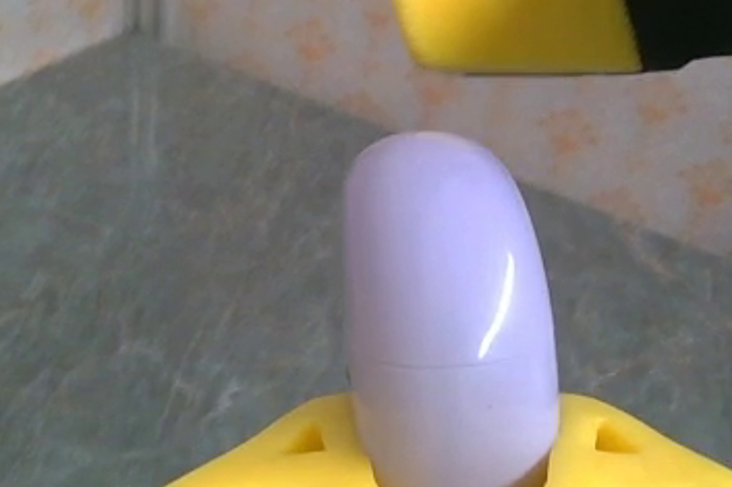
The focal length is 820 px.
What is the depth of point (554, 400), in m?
0.08
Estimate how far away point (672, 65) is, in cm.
18.2
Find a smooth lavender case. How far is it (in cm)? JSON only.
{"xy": [451, 328], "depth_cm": 7.2}
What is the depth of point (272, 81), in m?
0.89
